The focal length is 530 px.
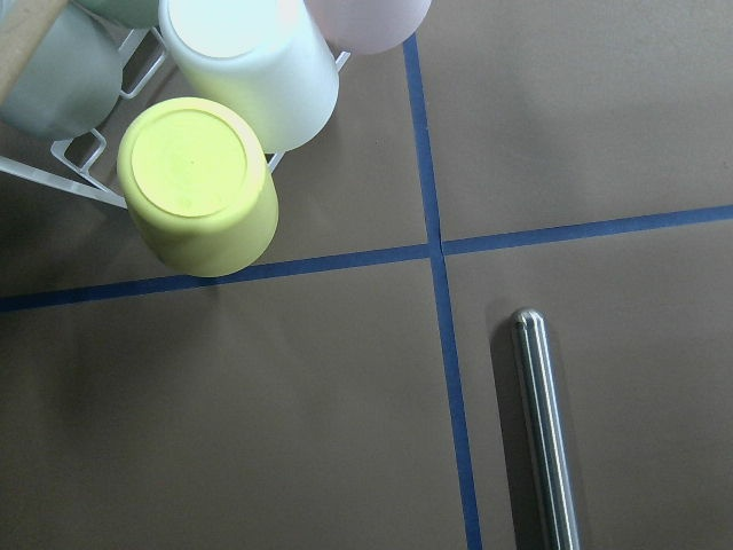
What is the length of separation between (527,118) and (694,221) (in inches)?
5.29

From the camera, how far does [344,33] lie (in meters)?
0.274

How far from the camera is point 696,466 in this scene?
1.182 ft

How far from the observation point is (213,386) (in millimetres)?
364

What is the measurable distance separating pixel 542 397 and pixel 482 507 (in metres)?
0.087

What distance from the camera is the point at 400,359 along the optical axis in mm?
364

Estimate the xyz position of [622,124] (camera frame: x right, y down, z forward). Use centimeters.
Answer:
(17.5, -10.6, 36.5)

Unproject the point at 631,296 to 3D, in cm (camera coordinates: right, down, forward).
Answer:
(18.0, 1.2, 36.3)

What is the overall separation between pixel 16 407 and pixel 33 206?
0.454ft

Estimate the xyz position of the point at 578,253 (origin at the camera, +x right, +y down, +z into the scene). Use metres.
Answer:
(0.145, -0.017, 0.364)

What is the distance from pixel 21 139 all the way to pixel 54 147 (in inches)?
1.10

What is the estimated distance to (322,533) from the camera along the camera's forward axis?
36.1 cm

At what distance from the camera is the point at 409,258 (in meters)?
0.365

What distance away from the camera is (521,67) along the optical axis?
36.7 cm

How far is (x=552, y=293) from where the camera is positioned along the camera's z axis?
14.31 inches

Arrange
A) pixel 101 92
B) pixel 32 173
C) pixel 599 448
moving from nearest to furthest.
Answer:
pixel 32 173 → pixel 101 92 → pixel 599 448

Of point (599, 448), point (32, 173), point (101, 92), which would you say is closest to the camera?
point (32, 173)

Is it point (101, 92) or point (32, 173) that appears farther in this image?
point (101, 92)

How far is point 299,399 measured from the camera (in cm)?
36.3

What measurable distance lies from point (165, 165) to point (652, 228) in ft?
1.034

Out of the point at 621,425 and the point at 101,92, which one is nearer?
the point at 101,92

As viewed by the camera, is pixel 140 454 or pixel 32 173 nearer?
pixel 32 173

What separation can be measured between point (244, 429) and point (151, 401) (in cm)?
6.6
